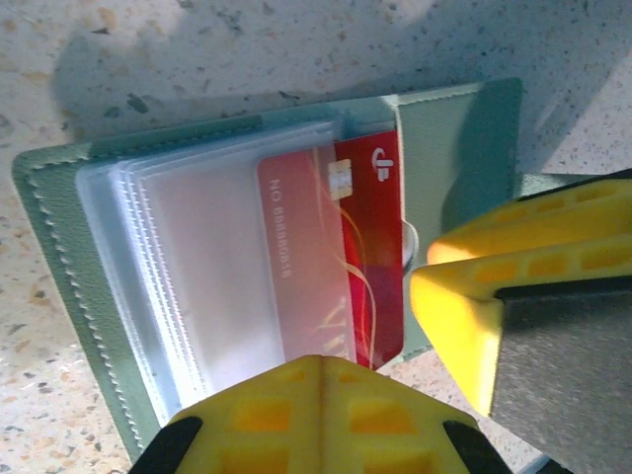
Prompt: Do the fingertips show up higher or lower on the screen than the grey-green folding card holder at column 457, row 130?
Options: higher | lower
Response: lower

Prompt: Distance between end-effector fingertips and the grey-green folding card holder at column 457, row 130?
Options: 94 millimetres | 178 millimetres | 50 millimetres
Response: 94 millimetres

